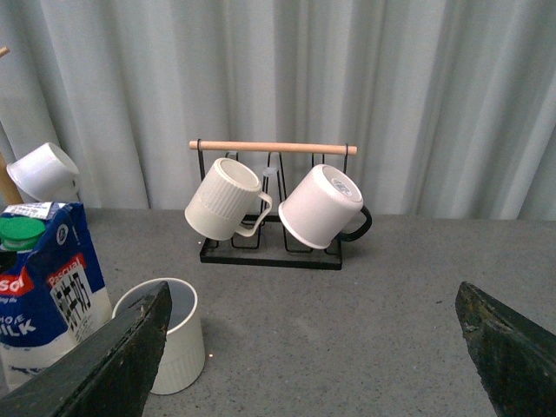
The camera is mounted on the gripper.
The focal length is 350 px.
Question: At which pixel can you see a smooth white mug, and how far away, in meters?
Answer: 321,207, 0.45 meters

Question: i need the depth for the point at 407,248
I need it in meters. Roughly is fine.
Answer: 0.59

Question: Is the milk nearer to the camera than the point at 428,315, or the other way round?
Answer: milk

